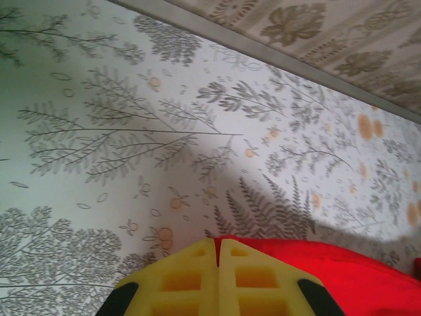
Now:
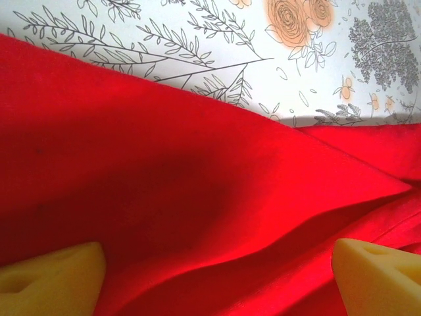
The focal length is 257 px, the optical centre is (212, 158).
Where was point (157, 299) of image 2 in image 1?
out of view
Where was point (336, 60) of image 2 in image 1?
out of view
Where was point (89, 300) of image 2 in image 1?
on the gripper
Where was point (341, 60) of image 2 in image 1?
out of view
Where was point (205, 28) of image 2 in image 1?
out of view
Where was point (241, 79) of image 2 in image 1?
out of view
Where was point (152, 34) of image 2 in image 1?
out of view
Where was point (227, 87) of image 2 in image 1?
out of view
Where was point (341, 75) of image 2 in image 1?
out of view
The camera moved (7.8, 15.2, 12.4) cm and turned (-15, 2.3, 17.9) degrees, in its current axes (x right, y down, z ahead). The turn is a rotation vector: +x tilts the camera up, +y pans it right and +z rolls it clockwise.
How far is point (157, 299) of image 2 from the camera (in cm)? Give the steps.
In image 1: out of view, so can't triangulate
Estimated depth ≈ 10.2 cm
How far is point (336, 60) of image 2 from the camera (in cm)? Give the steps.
In image 1: out of view, so can't triangulate
Estimated depth ≈ 20.2 cm
